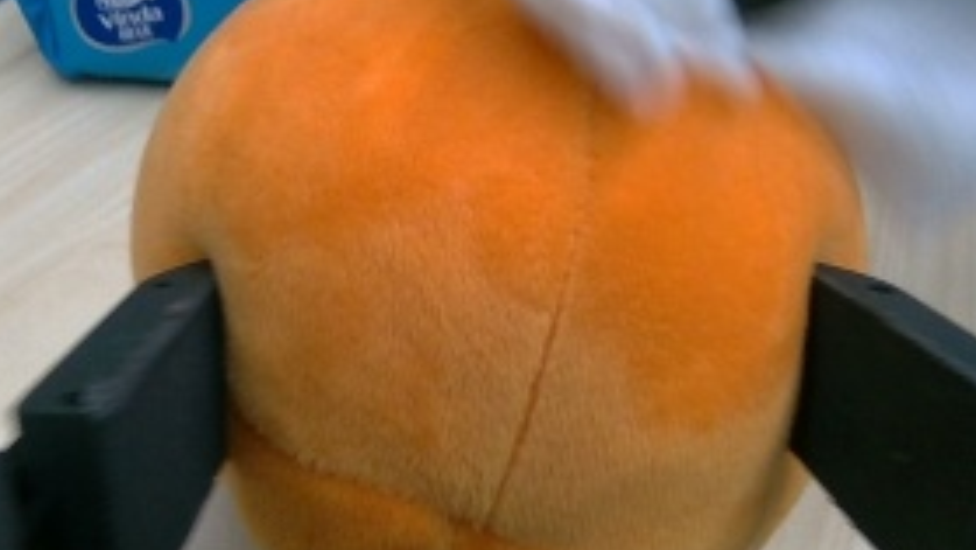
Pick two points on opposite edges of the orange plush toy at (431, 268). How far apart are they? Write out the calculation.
Physical size ~ 9.0 cm
Opposite edges: (169, 104), (795, 496)
Size in the image = sqrt((795 - 169)**2 + (496 - 104)**2) = 739 px
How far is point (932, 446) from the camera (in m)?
0.070
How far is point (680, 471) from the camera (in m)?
0.088
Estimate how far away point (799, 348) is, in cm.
8.5
